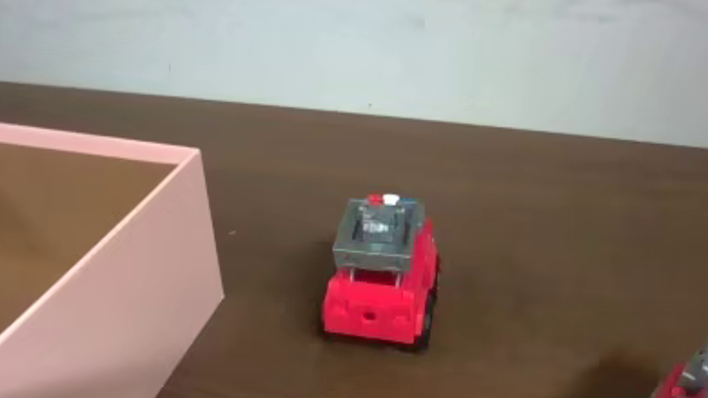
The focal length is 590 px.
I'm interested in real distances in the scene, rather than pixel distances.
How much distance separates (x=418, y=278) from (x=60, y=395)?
0.582 feet

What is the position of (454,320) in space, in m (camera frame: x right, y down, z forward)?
(0.062, 0.075, 0.359)

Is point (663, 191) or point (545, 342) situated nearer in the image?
point (545, 342)

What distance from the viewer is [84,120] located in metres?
0.615

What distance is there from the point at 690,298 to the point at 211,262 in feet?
1.015

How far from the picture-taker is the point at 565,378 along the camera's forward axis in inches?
12.53

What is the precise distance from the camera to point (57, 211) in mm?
367

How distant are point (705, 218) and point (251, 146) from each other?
1.301 ft

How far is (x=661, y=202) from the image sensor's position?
0.486m

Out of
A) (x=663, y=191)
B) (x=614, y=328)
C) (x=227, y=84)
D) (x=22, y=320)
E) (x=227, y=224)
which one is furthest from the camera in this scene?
(x=227, y=84)

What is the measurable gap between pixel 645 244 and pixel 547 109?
0.206 metres

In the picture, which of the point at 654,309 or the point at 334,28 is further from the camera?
the point at 334,28

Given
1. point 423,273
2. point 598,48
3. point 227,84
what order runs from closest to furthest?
point 423,273 < point 598,48 < point 227,84

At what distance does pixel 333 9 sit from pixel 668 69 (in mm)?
324

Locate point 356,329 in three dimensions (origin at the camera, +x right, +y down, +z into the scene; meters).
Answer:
(0.002, 0.070, 0.312)

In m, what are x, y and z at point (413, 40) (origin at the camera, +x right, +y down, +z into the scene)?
(0.058, -0.155, 0.595)

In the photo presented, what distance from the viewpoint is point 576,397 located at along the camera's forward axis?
12.08 inches

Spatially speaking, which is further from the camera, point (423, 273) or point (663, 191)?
point (663, 191)

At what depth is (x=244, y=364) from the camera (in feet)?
1.071

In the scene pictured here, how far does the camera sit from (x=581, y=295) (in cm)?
38.1

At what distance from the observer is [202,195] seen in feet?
1.085

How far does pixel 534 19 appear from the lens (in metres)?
0.560

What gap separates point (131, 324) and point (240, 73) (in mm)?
423
